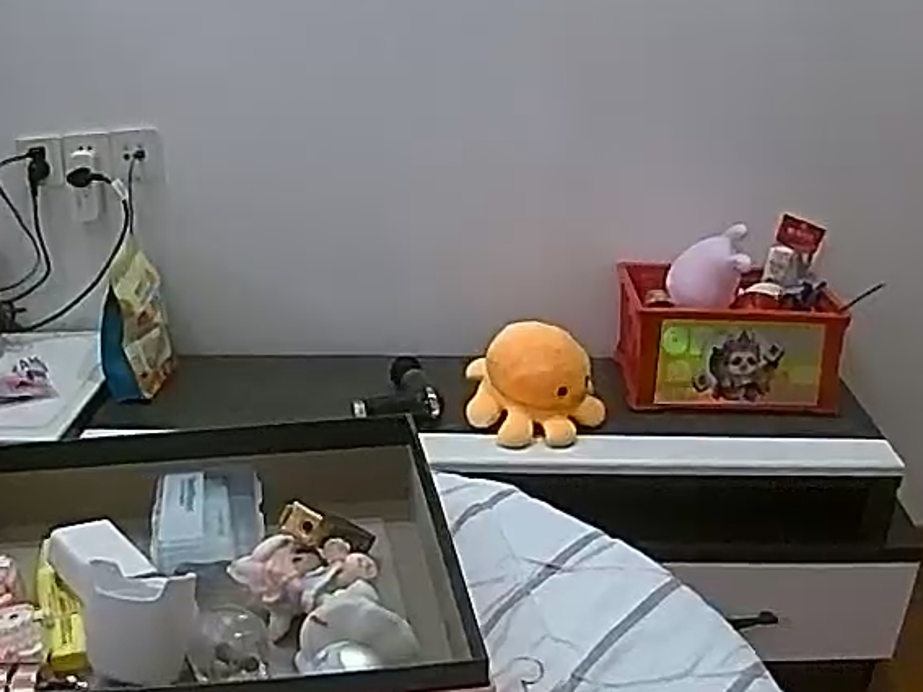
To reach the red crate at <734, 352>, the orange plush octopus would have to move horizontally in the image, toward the right.
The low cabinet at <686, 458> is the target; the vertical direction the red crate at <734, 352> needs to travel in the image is down.
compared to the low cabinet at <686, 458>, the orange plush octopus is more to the left in this shot.
